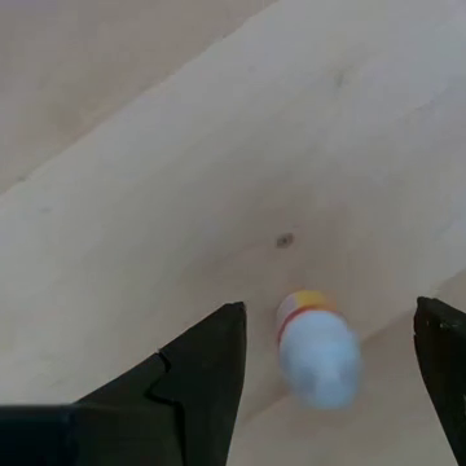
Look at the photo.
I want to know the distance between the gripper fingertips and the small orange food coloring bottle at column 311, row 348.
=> Close to 22 millimeters.
